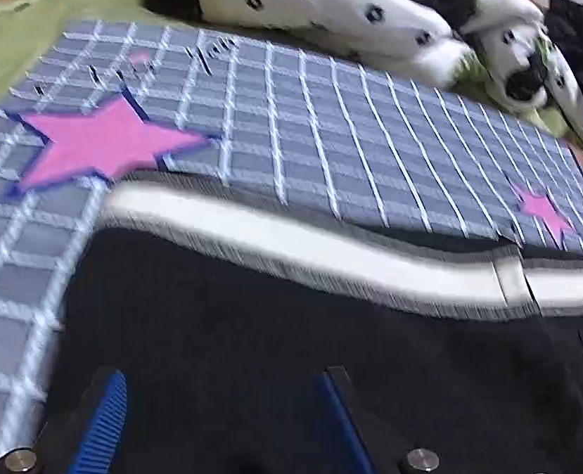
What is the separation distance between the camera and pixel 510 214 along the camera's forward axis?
1.375 ft

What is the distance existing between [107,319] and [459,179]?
1.267ft

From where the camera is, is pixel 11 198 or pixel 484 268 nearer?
pixel 11 198

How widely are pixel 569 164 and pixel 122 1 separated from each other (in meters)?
0.81

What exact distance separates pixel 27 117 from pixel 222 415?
0.30 metres

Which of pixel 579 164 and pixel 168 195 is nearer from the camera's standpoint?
pixel 168 195

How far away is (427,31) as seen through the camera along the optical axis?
573 mm

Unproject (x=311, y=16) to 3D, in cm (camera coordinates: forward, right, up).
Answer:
(55.2, 3.7, 30.8)

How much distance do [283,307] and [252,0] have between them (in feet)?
1.65

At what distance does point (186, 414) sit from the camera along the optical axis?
150 mm

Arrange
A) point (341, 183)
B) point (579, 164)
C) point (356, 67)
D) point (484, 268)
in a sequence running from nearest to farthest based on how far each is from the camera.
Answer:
point (484, 268), point (341, 183), point (356, 67), point (579, 164)

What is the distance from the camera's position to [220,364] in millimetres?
171

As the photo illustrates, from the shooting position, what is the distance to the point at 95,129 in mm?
318

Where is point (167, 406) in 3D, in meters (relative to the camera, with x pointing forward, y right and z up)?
(0.149, -0.045, -0.064)

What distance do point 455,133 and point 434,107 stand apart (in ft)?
0.18

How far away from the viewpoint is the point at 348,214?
0.33 m

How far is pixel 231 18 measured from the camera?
0.58 m

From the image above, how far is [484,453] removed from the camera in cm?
17.2

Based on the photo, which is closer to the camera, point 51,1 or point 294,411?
point 294,411

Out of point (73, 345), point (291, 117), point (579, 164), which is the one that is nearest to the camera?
point (73, 345)

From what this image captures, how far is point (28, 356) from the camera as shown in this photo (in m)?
0.17

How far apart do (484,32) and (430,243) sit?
563mm

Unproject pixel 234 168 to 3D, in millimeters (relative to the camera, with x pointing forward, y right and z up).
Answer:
(329, -43, 53)
